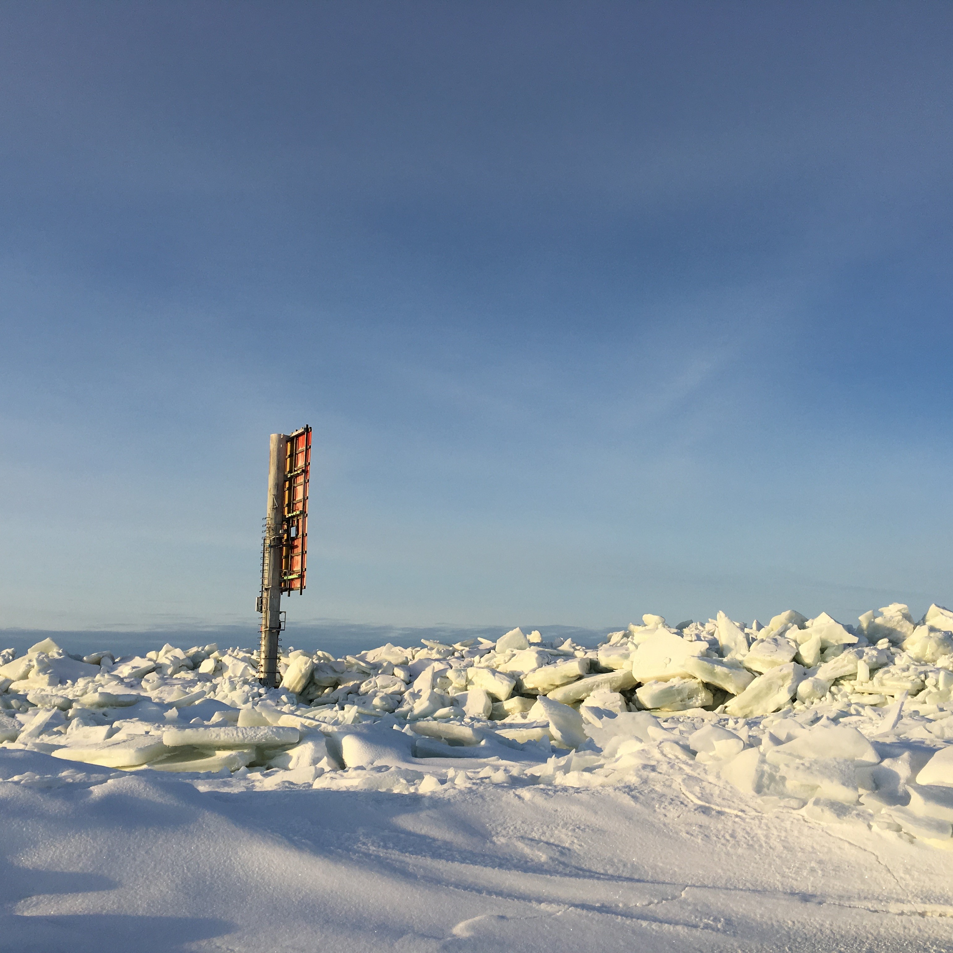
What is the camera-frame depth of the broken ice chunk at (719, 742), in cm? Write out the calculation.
Edges: (688, 742), (744, 742)
True span parallel to the image plane ≈ 25.1 cm
Apparent span = 744 − 688 = 56 px
Focal length ≈ 830 px
Depth = focal length × true span ÷ apparent span = 830 × 25.1 ÷ 56 = 372.0 cm
